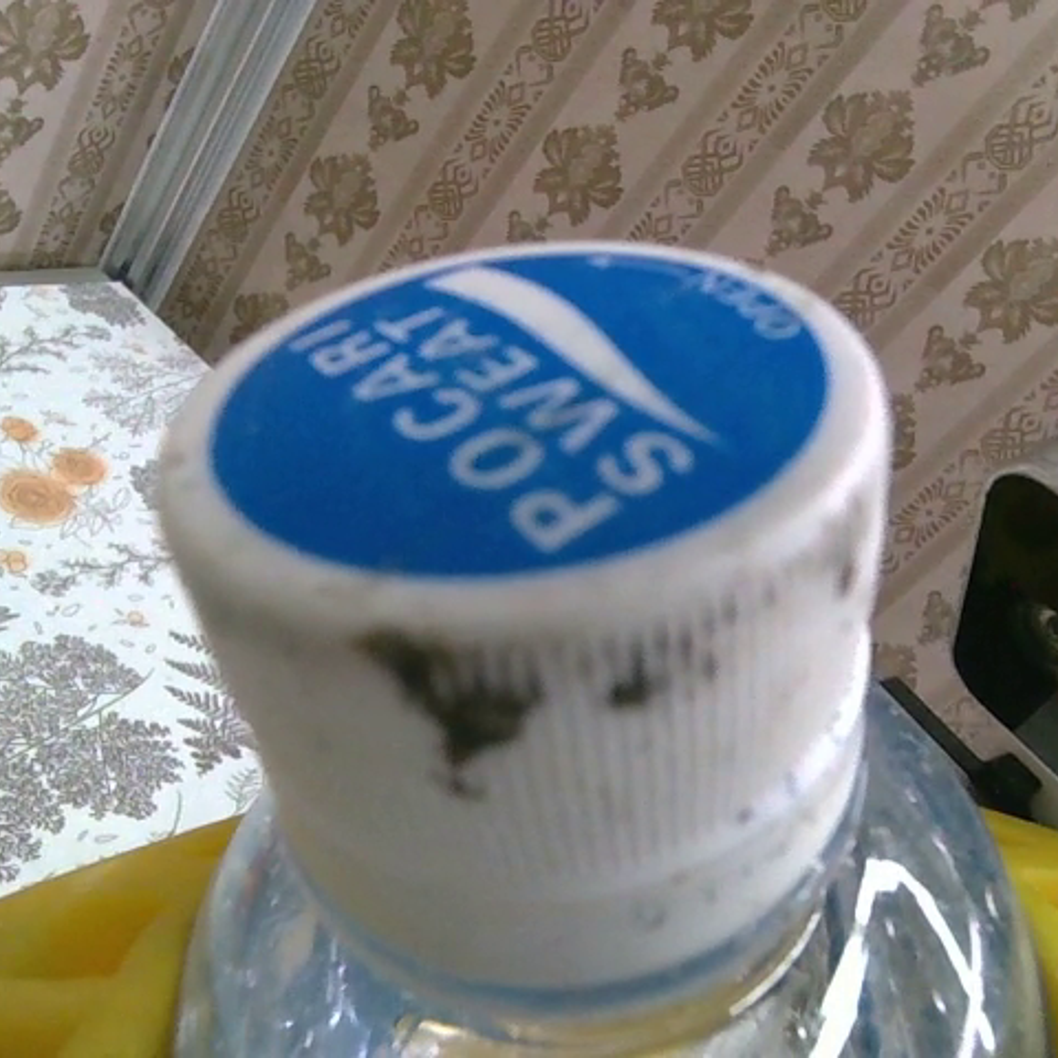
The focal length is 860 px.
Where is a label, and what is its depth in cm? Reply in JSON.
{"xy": [543, 408], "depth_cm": 6.0}
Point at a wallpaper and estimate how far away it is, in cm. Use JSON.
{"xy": [18, 109], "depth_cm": 54.4}
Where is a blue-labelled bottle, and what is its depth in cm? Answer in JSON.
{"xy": [523, 516], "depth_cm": 5.3}
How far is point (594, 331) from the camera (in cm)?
6.6
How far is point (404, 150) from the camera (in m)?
0.641
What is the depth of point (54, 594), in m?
0.446
